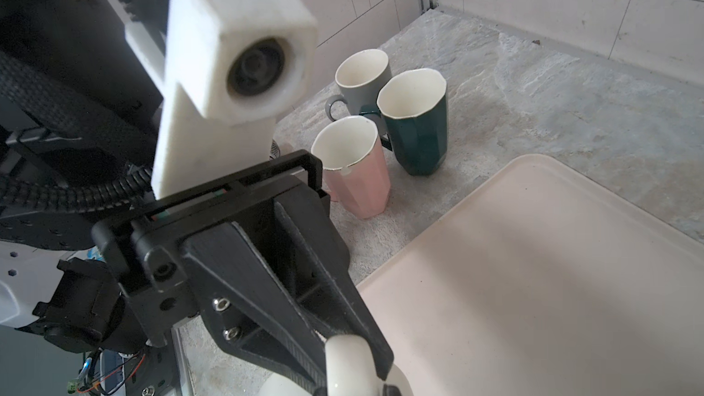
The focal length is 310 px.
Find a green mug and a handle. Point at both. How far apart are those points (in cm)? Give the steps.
Green mug: pixel (411, 100), depth ≈ 40.5 cm
Handle: pixel (368, 110), depth ≈ 39.8 cm
Difference in the image plane ≈ 5.8 cm
Depth difference = 40.5 − 39.8 = 0.7 cm
Total distance = √(difference in the image plane² + depth difference²) = √(5.8² + 0.7²) = 5.8 cm
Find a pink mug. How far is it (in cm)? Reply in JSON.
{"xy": [347, 146], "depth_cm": 40.1}
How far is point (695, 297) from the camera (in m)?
0.276
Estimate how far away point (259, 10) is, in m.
0.076
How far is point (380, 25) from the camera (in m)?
0.693
